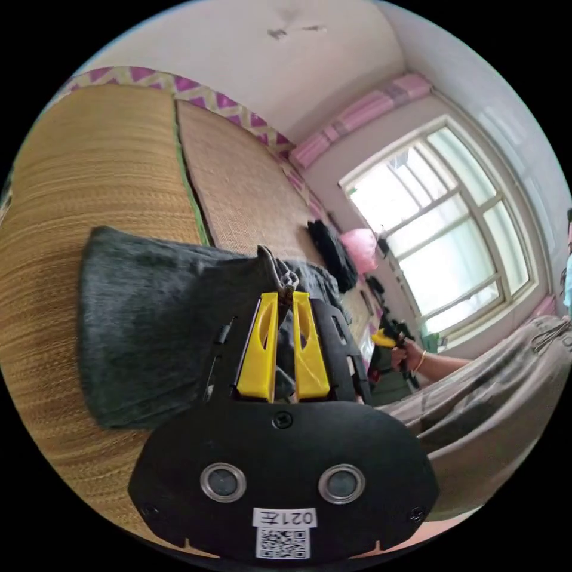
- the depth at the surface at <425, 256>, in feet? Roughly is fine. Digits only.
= 5
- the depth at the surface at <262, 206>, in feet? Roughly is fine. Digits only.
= 2
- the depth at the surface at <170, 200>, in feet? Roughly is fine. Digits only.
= 1
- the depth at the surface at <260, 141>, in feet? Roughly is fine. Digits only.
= 5
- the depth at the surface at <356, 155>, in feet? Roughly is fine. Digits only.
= 5
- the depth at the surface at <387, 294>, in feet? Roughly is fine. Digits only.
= 6
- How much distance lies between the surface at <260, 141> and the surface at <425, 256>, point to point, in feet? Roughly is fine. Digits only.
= 8
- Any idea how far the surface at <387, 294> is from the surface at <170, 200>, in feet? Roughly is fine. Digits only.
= 7
